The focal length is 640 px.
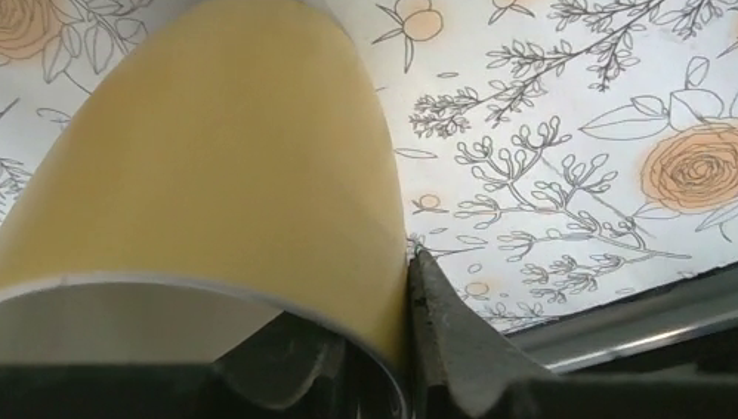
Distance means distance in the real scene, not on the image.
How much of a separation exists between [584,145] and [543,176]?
18 mm

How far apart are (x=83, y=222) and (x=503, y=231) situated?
6.27 inches

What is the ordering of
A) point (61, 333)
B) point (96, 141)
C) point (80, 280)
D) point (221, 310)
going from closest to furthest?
point (80, 280) < point (96, 141) < point (61, 333) < point (221, 310)

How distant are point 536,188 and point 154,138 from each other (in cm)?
13.7

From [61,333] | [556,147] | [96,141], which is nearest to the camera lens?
[96,141]

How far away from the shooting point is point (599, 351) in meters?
0.273

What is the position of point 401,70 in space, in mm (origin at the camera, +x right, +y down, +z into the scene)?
(10, -40, 180)

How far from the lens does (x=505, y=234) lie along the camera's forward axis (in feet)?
0.756

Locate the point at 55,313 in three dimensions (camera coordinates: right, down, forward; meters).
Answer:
(-0.066, 0.022, 0.137)

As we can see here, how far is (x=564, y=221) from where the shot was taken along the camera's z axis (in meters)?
0.223

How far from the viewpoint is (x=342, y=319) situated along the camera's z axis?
9.6cm

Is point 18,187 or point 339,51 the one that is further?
point 18,187

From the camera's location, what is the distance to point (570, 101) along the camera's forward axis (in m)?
0.184

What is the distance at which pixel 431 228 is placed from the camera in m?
0.232

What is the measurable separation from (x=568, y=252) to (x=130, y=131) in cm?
17.1

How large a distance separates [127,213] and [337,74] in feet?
0.205

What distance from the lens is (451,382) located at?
0.071 metres

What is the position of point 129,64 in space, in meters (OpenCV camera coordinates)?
(-0.050, -0.031, 0.135)

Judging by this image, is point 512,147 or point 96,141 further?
point 512,147

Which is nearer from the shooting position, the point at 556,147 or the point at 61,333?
the point at 61,333

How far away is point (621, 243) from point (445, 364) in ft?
0.561

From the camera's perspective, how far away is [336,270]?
0.105 m

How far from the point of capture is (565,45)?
0.169 metres
